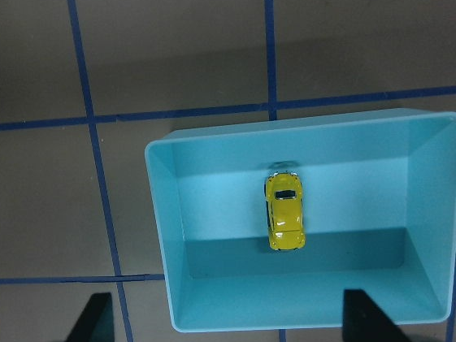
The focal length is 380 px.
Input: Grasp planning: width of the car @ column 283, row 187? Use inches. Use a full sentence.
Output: The span of the car @ column 283, row 187 from edge to edge is 1.7 in.
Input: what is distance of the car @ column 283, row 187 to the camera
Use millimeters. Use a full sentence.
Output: Relative to the camera, the car @ column 283, row 187 sits at a depth of 476 mm.
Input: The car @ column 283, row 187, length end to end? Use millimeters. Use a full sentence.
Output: The estimate for the length of the car @ column 283, row 187 is 106 mm.
